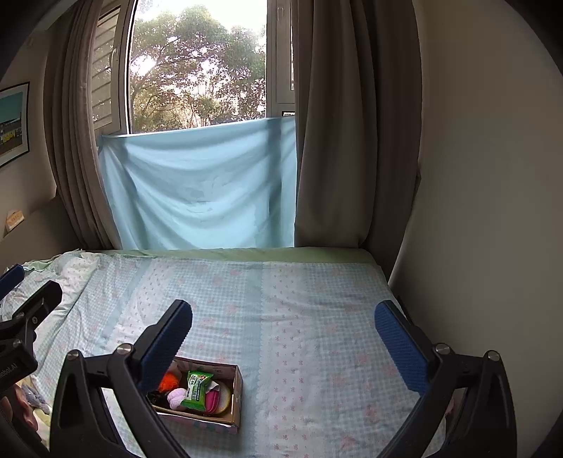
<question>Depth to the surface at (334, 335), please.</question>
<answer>Roughly 0.67 m.</answer>
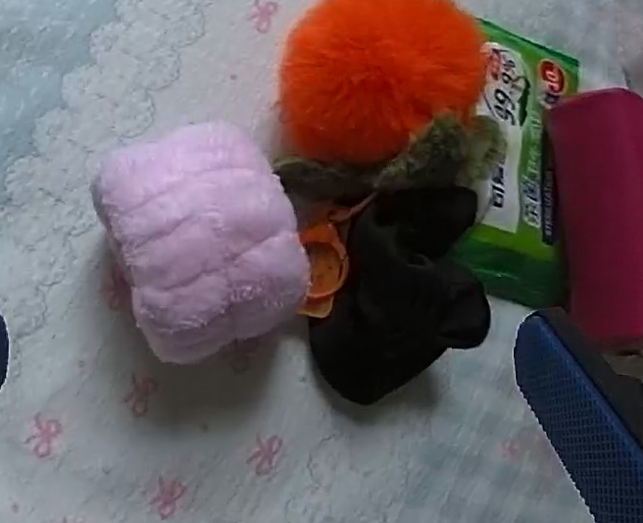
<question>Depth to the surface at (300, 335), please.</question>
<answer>Roughly 0.22 m.</answer>
